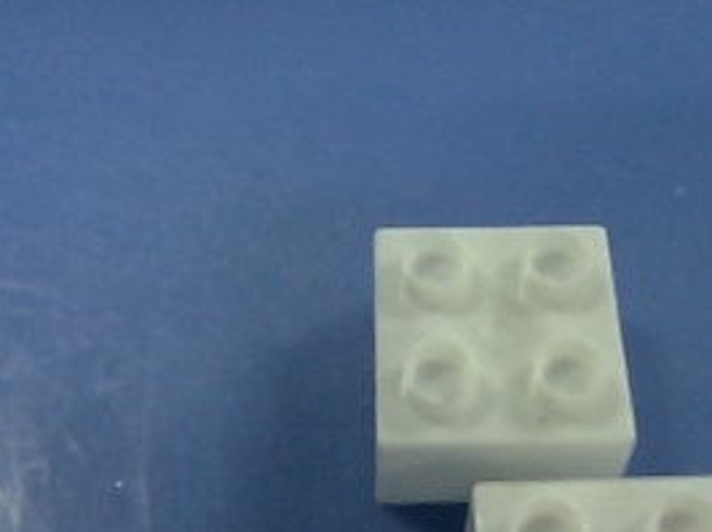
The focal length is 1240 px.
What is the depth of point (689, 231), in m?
0.194
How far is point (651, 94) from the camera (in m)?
0.211
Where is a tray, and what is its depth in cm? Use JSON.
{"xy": [38, 12], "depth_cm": 21.8}
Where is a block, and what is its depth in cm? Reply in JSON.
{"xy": [501, 386], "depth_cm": 15.6}
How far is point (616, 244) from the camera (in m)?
0.192
